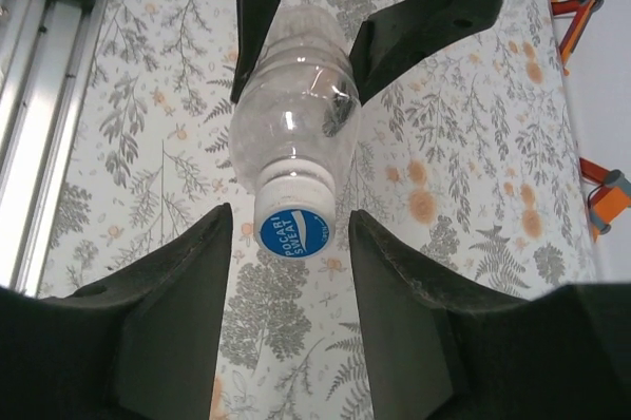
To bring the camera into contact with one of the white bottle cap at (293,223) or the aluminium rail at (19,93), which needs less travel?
The white bottle cap.
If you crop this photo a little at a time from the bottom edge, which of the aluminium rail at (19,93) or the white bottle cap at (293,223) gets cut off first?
The white bottle cap.
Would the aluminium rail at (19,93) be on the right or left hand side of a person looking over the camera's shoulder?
Left.
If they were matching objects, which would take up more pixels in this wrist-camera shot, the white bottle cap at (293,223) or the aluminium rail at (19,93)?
The white bottle cap.
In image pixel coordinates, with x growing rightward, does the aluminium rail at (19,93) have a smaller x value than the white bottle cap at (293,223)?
Yes.
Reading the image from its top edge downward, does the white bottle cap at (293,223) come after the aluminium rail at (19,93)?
Yes.
